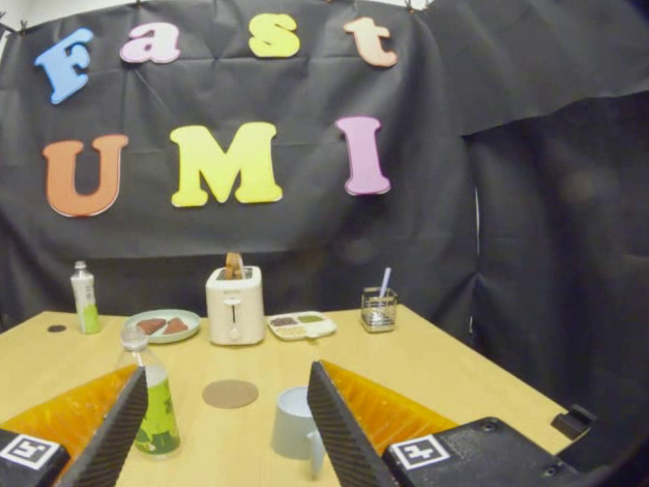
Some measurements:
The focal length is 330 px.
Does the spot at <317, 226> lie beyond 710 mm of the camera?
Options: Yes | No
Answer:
Yes
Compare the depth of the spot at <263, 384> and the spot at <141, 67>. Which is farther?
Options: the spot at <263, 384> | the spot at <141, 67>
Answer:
the spot at <141, 67>
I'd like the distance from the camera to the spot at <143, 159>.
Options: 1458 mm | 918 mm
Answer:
918 mm
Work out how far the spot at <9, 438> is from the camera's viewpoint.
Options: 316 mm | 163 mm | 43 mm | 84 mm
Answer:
43 mm
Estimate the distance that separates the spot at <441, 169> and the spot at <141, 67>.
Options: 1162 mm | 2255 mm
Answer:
1162 mm
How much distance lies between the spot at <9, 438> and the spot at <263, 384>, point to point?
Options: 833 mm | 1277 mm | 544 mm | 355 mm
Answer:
544 mm
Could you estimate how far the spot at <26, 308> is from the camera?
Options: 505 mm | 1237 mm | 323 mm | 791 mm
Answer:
791 mm
